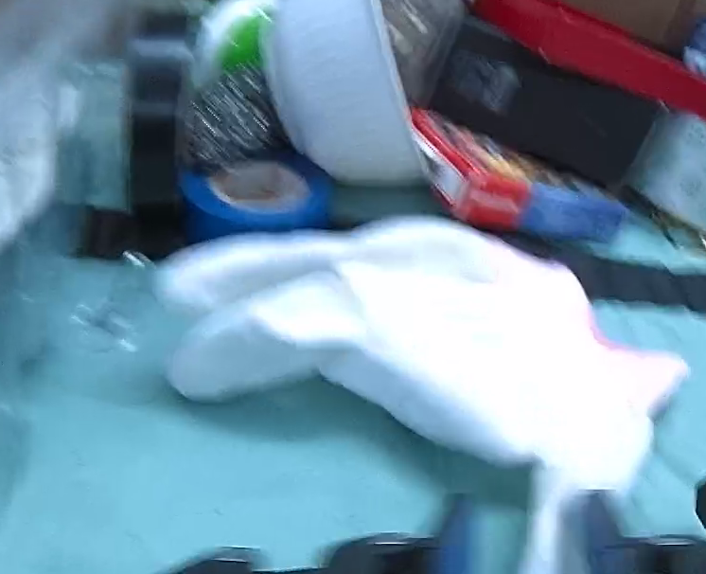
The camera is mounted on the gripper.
[request] Tell me which of the spot at pixel [363, 264] and the spot at pixel [578, 208] sits nearer to the lens.
[reply] spot at pixel [363, 264]
[request] Tell me which of the spot at pixel [449, 131] and the white work glove at [428, 332] sits nearer to the lens.
[reply] white work glove at [428, 332]
[request] Tell me which of the spot at pixel [144, 64] and the spot at pixel [440, 366] sits nearer to the lens.
[reply] spot at pixel [440, 366]
